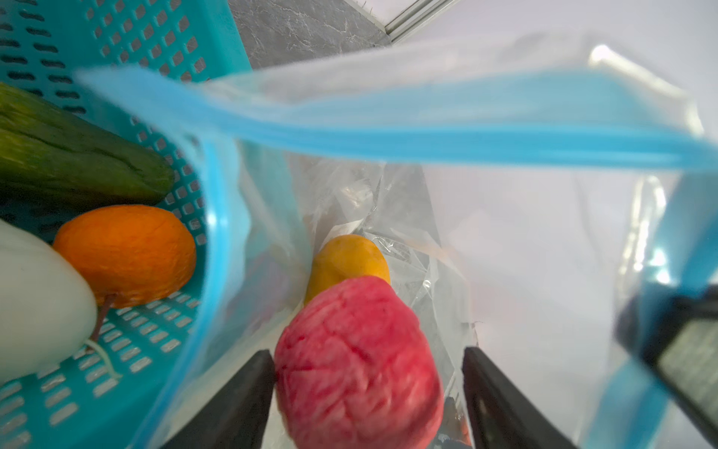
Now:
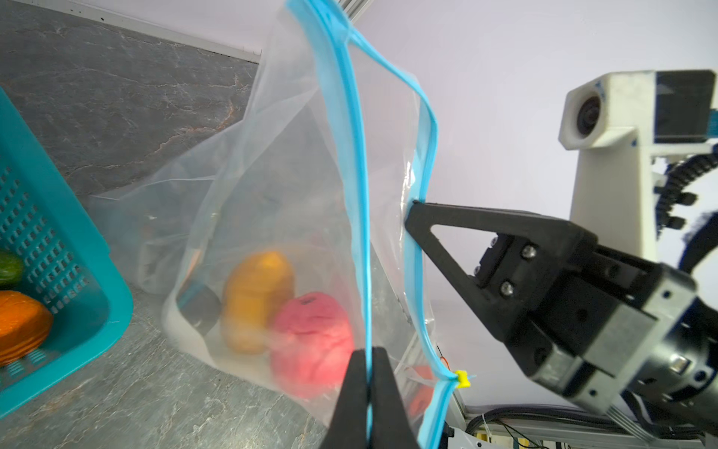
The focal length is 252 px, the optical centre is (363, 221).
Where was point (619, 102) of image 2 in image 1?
out of view
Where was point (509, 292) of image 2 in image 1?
moved
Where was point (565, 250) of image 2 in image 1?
moved
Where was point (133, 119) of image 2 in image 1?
[260, 39]
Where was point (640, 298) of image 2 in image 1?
moved
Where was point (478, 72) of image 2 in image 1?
[618, 72]
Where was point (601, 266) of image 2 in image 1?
moved
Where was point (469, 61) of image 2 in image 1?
[610, 57]
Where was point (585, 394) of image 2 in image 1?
moved
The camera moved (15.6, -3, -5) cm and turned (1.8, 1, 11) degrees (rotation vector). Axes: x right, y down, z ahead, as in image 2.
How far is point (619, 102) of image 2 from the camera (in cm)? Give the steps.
Same point in image 1: out of view, so can't triangulate
Depth by eye ~ 11.7 cm
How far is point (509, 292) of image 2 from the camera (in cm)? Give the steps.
Same point in image 1: it moved, so can't triangulate
Depth by eye ~ 13.2 cm
